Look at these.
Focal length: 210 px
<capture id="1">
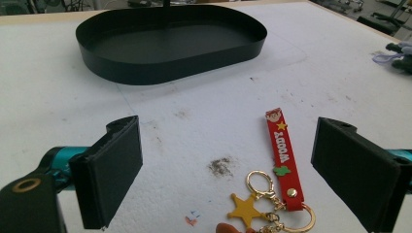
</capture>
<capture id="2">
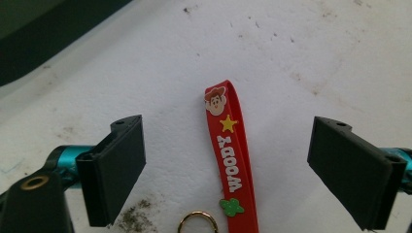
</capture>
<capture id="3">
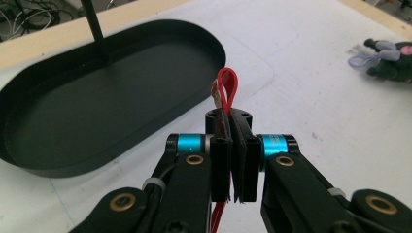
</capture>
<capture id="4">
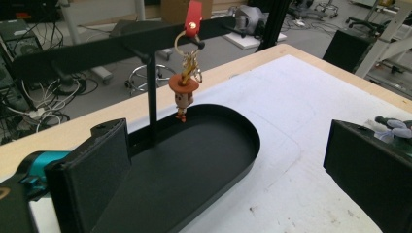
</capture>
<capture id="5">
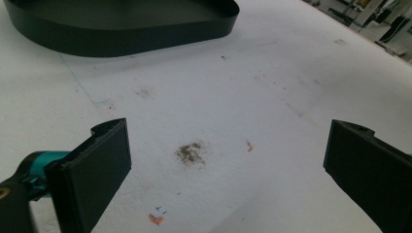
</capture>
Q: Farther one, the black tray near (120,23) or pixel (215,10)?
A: Pixel (215,10).
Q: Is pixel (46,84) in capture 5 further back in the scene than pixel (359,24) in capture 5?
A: No.
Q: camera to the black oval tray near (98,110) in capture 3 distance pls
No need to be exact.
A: 267 millimeters.
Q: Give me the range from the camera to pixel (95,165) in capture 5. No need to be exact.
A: 67 millimeters.
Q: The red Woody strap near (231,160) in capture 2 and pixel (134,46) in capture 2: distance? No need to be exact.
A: 113 millimeters.
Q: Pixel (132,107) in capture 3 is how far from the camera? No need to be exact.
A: 276 millimeters.
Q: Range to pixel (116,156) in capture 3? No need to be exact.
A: 236 millimeters.
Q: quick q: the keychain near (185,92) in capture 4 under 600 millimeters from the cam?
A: Yes.
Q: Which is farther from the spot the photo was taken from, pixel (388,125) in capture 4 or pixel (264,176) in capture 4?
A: Pixel (388,125) in capture 4.
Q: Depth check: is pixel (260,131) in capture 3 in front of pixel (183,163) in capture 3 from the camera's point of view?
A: No.
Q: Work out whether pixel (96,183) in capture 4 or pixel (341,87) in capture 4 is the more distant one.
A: Pixel (341,87) in capture 4.
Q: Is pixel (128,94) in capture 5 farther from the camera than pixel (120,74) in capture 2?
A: Yes.
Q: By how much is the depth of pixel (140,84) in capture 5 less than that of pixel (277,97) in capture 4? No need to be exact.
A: 288 millimeters.
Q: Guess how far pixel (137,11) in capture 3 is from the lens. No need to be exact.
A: 411 millimeters.
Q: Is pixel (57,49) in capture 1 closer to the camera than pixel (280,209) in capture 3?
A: No.
